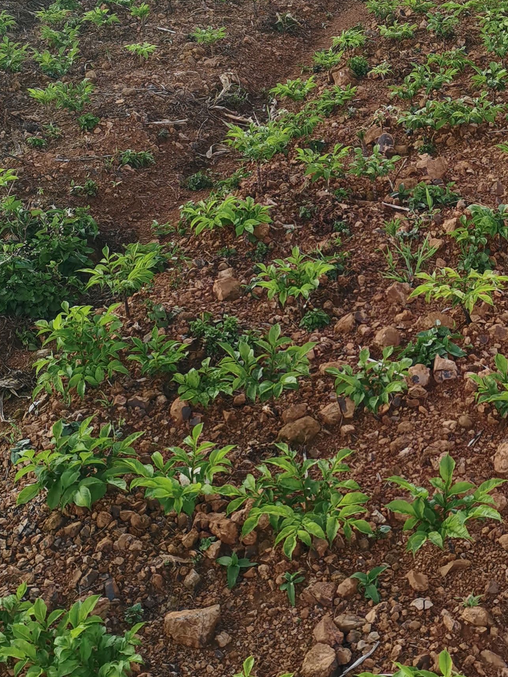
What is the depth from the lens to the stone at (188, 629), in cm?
308.6
